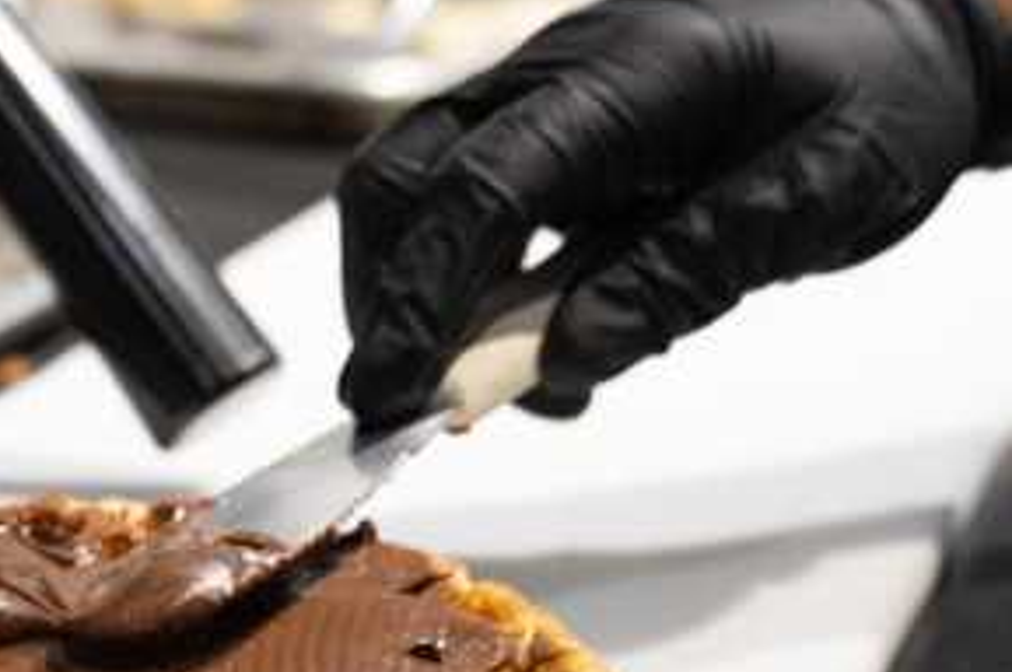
the metal spatula z-depth ... 60.0 cm.
point x=765, y=64 depth estimate ... 67.5 cm.
point x=187, y=358 depth from viewpoint ... 65.9 cm.
